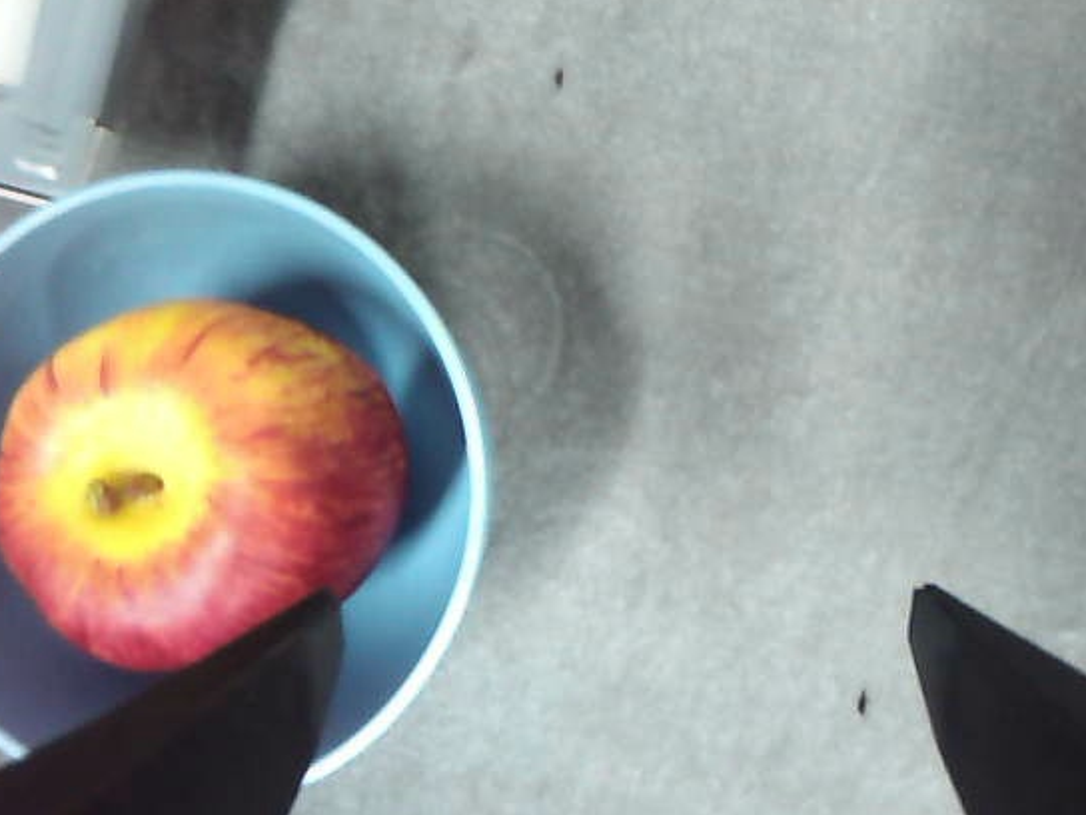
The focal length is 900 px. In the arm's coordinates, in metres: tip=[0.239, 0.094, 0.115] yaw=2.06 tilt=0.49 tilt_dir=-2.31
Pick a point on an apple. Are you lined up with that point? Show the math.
Apple: at (194, 474)
Spot straight below the gripper: (694, 559)
Offset right in the picture ≈ -0.081 m
Offset up in the picture ≈ 0.018 m
Picture right, in the arm's axes = (cos(yaw), sin(yaw)) = (cos(2.06), sin(2.06)) = (-0.470, 0.883)
Picture up, in the arm's axes = (-sin(yaw), cos(yaw)) = (-0.883, -0.470)
Move = offset right × picture right + offset up × picture up = -0.081 × (-0.470, 0.883) + 0.018 × (-0.883, -0.470) = (0.022, -0.080) m
New position = tip + move = (0.239, 0.094) + (0.022, -0.080) = (0.261, 0.014) m
Length of the move = √(0.022² + (-0.080)²) = 0.083 m
Lined up (within 0.02 m)? 0.083 ≥ 0.02, so no
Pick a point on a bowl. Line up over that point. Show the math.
Bowl: at (436, 464)
Spot straight below the gripper: (694, 559)
Offset right in the picture ≈ -0.060 m
Offset up in the picture ≈ 0.021 m
Picture right, in the arm's axes = (cos(yaw), sin(yaw)) = (cos(2.06), sin(2.06)) = (-0.470, 0.883)
Picture up, in the arm's axes = (-sin(yaw), cos(yaw)) = (-0.883, -0.470)
Move = offset right × picture right + offset up × picture up = -0.060 × (-0.470, 0.883) + 0.021 × (-0.883, -0.470) = (0.010, -0.063) m
New position = tip + move = (0.239, 0.094) + (0.010, -0.063) = (0.249, 0.031) m
Length of the move = √(0.010² + (-0.063)²) = 0.064 m
Lined up already (within 0.02 m)? 0.064 ≥ 0.02, so no
